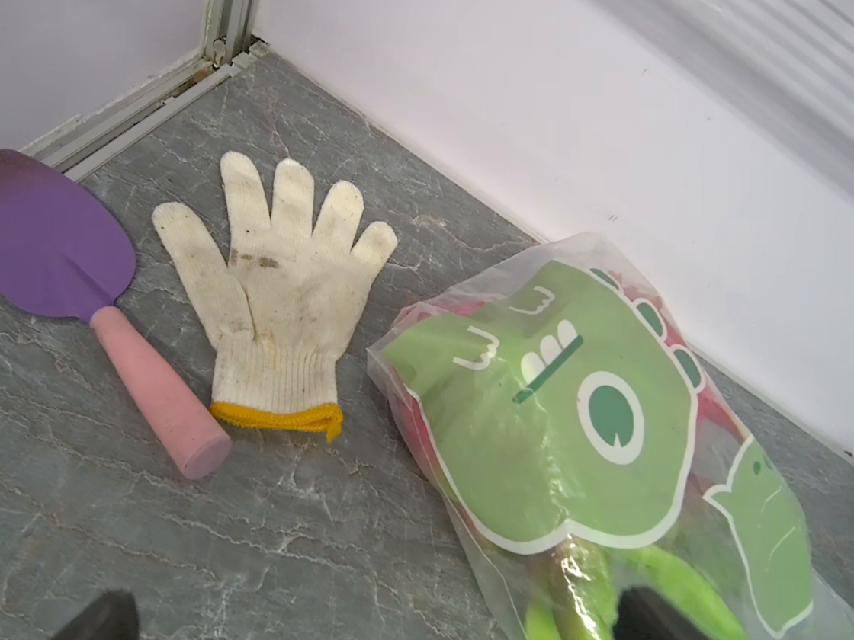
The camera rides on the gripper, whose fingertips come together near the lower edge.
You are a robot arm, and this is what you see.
Which side would I find the bag at (596, 465) on relative to my fingers, left or right?
From what I can see, right.
How far ahead of the fingertips is the white glove at (276, 304), measured along the gripper's pointing direction? In millimetres, please.
I'd say 236mm.
How far apart sideways are the gripper tips and the purple trowel at (57, 253), and in what direction? In millimetres, please.
Approximately 173mm left.
Operator question: is the white glove at (276, 304) to the gripper's left in this view? Reply YES or NO.
YES
